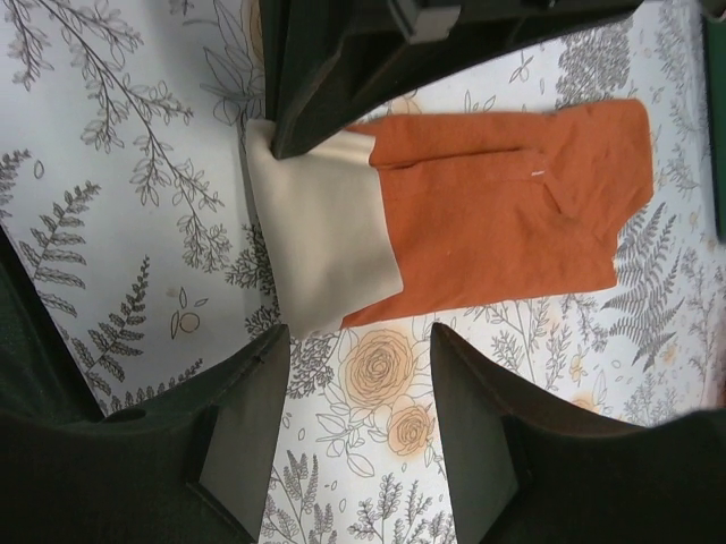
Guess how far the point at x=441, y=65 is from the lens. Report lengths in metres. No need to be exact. Depth: 0.14 metres.
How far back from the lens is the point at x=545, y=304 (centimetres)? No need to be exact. Approximately 27 centimetres.
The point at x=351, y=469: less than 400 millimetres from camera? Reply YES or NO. YES.
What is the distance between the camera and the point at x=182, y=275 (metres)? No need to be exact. It's about 0.16 metres away.
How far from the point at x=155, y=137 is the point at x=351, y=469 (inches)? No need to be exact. About 7 inches.
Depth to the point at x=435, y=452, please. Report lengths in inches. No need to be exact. The point at x=435, y=452 sits about 9 inches away.
